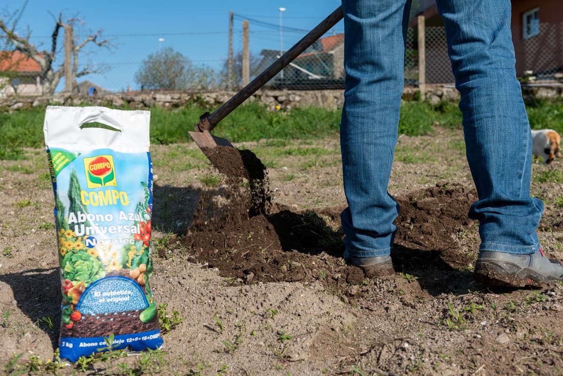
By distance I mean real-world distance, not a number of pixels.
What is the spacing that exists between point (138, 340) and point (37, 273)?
105 centimetres

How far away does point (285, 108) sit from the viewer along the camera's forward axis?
998cm

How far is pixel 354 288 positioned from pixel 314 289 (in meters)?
0.17

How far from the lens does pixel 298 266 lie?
87.7 inches

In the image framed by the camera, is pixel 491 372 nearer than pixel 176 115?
Yes

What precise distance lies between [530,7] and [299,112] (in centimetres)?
1176

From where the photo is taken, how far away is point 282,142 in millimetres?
7023

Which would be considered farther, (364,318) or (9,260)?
(9,260)

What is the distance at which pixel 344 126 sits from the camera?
6.70 feet

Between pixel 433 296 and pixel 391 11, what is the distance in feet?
3.60

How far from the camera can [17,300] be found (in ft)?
6.89

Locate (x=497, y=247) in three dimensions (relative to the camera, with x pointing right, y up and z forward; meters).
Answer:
(0.75, -0.21, 1.73)

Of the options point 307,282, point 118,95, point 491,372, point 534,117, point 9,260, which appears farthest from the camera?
point 118,95

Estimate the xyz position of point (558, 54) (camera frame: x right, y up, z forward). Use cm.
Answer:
(677, 327, 1225)

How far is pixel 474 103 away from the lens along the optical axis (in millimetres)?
1778

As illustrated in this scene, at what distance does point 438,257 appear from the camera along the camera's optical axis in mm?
2350

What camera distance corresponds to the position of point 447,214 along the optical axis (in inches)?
112

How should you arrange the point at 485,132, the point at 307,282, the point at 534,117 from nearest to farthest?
the point at 485,132 < the point at 307,282 < the point at 534,117

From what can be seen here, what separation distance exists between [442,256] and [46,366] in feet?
5.60

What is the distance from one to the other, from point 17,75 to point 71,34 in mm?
1655

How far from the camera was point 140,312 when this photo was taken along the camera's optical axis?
165cm

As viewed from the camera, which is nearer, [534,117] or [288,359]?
[288,359]

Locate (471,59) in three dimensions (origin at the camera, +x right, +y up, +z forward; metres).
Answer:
(0.68, 0.46, 1.78)
